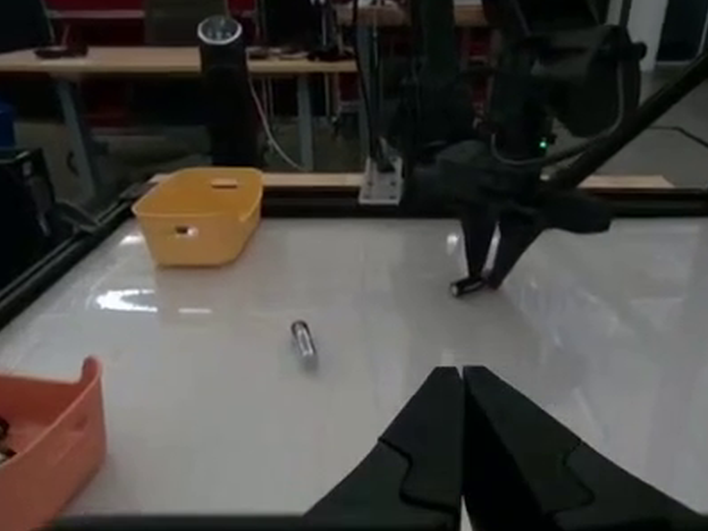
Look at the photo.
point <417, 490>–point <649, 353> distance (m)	0.44
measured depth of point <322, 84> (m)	3.42
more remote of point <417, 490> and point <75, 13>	point <75, 13>
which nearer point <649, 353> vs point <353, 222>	point <649, 353>
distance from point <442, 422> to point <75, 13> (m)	4.03
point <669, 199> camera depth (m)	0.70
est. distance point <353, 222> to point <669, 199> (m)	0.40
